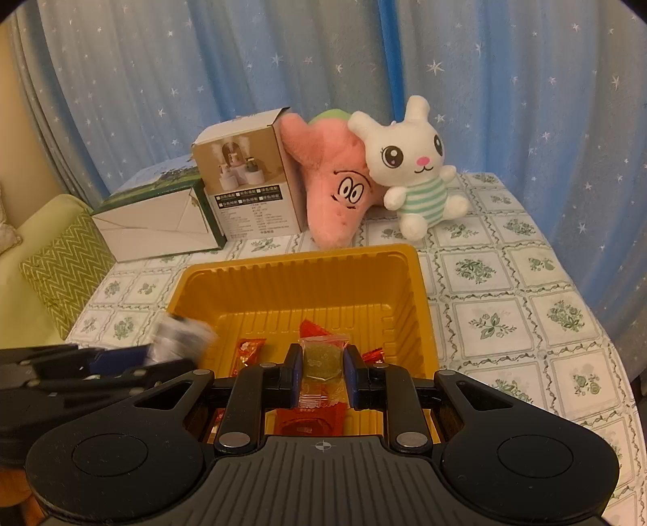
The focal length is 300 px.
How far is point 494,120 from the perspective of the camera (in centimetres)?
47.7

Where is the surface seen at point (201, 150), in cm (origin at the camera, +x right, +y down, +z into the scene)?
(-17.8, -19.0, 39.2)

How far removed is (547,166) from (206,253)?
73.1cm

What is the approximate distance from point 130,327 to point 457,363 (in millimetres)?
446

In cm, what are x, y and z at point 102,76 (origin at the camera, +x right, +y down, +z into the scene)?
(-75.5, -69.4, 64.3)

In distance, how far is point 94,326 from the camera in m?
0.410

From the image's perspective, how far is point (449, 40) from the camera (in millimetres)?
367

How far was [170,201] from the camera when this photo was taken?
430mm

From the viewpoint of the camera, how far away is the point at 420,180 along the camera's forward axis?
0.371 meters

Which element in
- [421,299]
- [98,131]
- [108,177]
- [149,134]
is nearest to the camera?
[421,299]

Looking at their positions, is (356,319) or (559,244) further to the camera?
(559,244)

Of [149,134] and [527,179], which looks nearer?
[527,179]

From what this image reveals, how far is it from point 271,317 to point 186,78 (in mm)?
680

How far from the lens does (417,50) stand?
15.79 inches

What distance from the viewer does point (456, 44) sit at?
36.9 cm

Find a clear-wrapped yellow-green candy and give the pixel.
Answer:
(322, 360)

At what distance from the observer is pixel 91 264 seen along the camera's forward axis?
3.096 ft

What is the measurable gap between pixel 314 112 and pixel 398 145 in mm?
348
